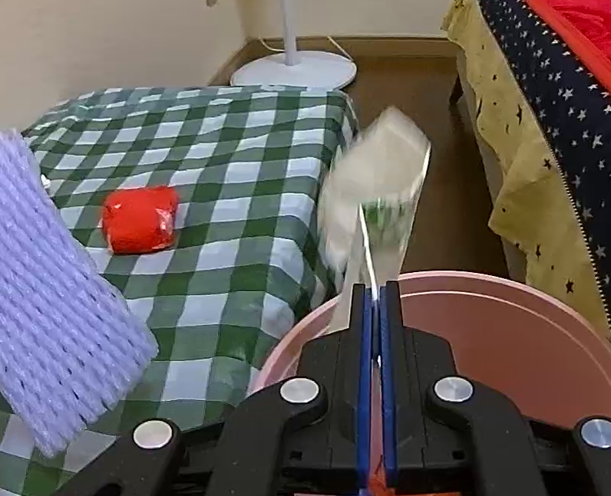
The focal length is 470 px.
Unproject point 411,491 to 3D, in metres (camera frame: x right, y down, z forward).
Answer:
(0.016, 0.042, 0.072)

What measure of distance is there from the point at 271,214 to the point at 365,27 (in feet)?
4.245

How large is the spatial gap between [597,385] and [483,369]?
0.111 meters

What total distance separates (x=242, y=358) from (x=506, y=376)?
0.217m

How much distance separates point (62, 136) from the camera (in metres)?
0.561

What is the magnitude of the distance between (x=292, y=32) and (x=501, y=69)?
88.6cm

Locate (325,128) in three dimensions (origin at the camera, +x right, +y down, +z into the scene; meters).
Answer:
(0.021, -0.127, 0.490)

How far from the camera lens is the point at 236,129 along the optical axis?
522 millimetres

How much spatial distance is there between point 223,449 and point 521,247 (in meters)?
0.486

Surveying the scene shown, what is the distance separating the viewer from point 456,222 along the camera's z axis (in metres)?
0.905

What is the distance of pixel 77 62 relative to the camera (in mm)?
723

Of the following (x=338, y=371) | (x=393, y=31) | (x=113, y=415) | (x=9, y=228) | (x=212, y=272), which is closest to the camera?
(x=338, y=371)

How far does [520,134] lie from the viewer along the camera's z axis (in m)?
0.502

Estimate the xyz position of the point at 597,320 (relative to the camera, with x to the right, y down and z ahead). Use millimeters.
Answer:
(205, 58, 288)

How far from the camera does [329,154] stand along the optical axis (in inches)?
18.31

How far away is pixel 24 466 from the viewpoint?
0.240 metres

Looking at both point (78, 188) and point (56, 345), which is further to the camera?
point (78, 188)

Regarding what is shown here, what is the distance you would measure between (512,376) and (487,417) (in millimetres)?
320

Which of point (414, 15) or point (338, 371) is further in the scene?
point (414, 15)

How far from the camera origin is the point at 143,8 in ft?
2.954

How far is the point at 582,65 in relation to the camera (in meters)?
0.341

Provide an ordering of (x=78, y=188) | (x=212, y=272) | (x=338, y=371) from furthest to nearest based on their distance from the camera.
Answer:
1. (x=78, y=188)
2. (x=212, y=272)
3. (x=338, y=371)

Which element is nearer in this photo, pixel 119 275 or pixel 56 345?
pixel 56 345
